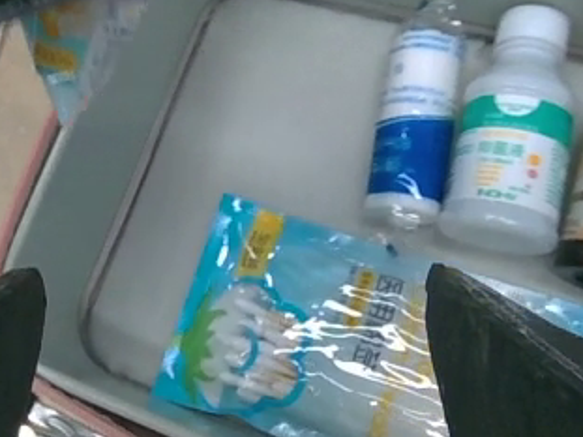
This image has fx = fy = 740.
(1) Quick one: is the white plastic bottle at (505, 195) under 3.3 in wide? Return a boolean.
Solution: True
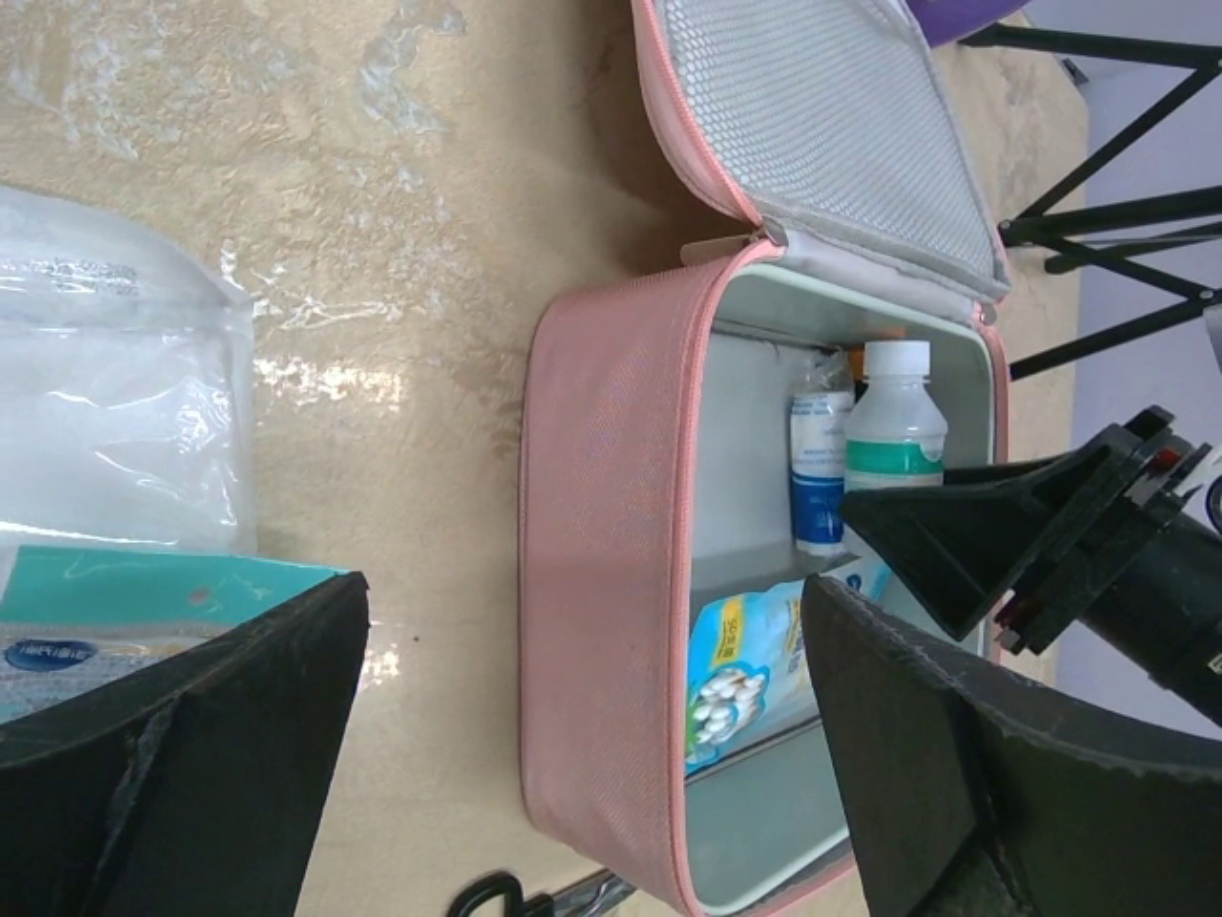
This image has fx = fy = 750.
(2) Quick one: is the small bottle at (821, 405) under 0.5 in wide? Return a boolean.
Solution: False
